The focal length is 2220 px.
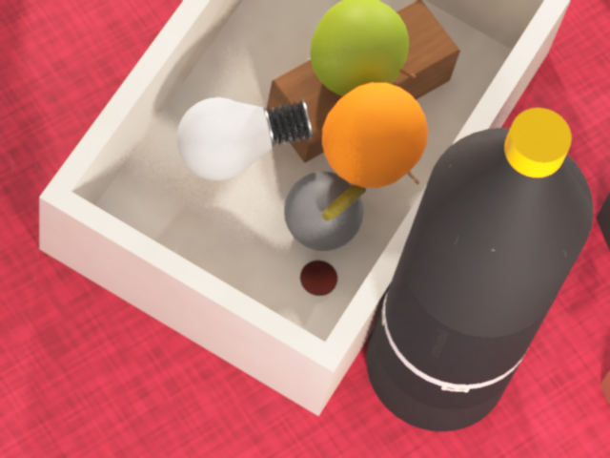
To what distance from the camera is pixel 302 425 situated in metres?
1.34

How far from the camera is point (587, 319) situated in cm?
138.6

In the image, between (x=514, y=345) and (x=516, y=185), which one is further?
(x=514, y=345)

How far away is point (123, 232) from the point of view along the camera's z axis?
129.4 centimetres

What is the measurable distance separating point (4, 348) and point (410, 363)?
249 mm

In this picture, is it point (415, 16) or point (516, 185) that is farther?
point (415, 16)

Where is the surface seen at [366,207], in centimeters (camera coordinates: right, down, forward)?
(3.9, -1.3, 139.8)

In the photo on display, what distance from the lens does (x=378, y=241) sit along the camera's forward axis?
4.556ft

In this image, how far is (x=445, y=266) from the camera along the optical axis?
115.1 cm

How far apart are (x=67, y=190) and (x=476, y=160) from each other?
290 millimetres

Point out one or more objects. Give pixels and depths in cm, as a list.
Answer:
- bottle [479, 271]: 113.3 cm
- coin [318, 278]: 137.2 cm

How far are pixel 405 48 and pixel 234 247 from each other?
16.2cm

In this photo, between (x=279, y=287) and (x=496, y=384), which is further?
(x=279, y=287)

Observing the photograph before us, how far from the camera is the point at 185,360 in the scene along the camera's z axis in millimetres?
1345

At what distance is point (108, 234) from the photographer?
1.29m

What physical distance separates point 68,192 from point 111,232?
36mm

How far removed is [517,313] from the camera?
1176 mm

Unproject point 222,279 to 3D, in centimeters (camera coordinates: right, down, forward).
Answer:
(-5.1, 3.1, 136.7)
